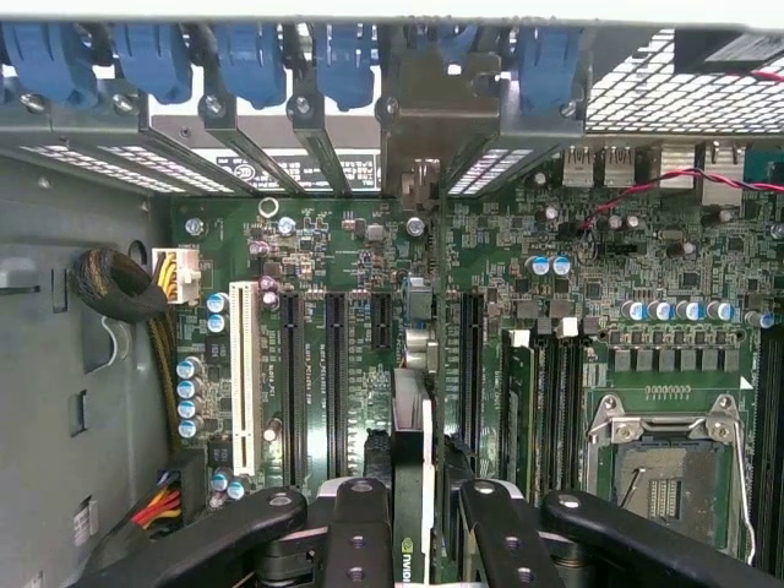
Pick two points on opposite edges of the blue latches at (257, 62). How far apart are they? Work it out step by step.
Real size ≈ 1.2 cm
Endpoints: (221, 70), (281, 58)
Size in pixels = √((281 − 221)² + (70 − 58)²) = 61 px
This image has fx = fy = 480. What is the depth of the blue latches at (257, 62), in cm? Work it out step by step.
Depth = focal length × real size / size in pixels = 480 × 1.2 / 61 = 9.4 cm
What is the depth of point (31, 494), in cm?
14.2
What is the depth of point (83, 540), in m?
0.17
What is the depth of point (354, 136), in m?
0.12
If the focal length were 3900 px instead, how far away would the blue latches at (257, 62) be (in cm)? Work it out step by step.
Depth = focal length × real size / size in pixels = 3900 × 1.2 / 61 = 76.7 cm
